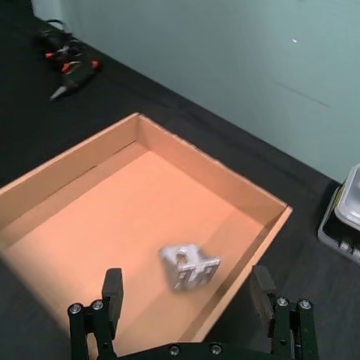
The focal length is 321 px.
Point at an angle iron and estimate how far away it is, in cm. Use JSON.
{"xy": [189, 266], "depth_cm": 23.9}
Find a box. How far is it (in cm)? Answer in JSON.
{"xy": [50, 189], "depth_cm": 31.7}
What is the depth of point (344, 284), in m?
0.296
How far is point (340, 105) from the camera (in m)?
0.605
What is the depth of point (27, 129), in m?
0.391
